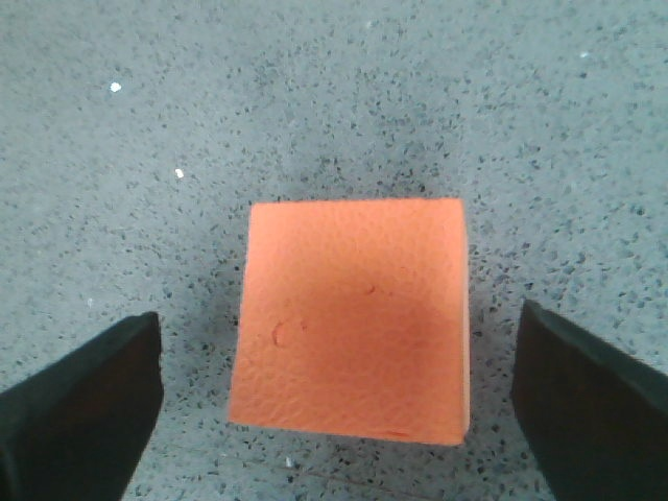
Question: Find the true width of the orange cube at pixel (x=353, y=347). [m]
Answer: 0.059 m

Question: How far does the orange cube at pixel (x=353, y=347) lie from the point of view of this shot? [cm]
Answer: 12.7 cm

